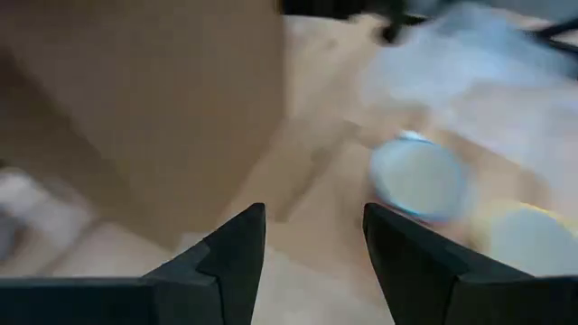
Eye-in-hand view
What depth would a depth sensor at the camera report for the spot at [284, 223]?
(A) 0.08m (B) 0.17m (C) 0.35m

(C)

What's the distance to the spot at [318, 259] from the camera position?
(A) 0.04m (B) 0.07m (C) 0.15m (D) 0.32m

(D)

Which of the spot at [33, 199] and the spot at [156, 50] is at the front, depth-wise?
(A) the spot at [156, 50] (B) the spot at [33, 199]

(A)

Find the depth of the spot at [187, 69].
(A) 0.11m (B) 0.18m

(B)

